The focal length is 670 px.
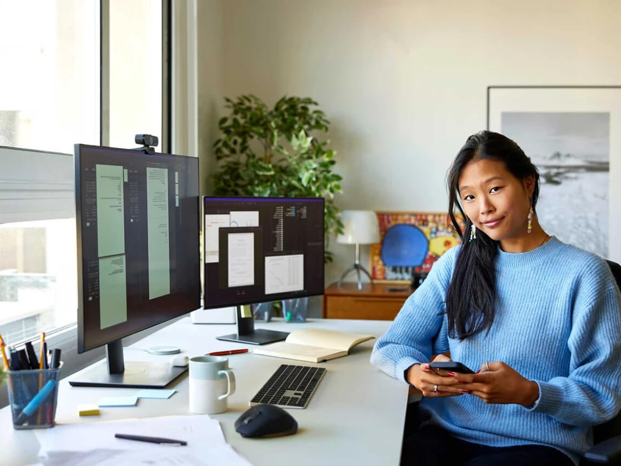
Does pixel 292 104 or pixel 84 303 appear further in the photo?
pixel 292 104

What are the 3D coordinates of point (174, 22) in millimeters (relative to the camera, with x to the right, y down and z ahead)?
(-612, -950, 2999)

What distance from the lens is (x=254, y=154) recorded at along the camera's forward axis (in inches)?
143

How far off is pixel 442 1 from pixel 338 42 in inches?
24.7

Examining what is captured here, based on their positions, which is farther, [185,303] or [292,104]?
[292,104]

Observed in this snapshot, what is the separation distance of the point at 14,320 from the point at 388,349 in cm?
108

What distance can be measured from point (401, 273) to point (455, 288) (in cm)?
213

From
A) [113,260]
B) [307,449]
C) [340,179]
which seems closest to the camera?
[307,449]

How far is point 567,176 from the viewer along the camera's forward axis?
11.9ft

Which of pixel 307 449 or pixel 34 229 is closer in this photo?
pixel 307 449

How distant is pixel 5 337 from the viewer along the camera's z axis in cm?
185

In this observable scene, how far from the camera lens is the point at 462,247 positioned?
175 centimetres

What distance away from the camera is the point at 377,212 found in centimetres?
383

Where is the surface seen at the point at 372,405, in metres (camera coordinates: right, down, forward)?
(0.13, 0.37, 1.42)

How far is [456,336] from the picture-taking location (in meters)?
1.68

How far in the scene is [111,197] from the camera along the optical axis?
1430 mm

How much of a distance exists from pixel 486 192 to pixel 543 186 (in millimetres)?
2220

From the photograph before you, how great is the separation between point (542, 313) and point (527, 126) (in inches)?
91.9

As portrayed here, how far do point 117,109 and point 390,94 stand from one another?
1.76 metres

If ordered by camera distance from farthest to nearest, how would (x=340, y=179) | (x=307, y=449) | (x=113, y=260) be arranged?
1. (x=340, y=179)
2. (x=113, y=260)
3. (x=307, y=449)

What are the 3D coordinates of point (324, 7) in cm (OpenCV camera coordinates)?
(8, -130, 383)

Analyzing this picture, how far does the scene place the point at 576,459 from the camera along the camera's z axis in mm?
1506

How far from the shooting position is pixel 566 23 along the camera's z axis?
12.0 ft
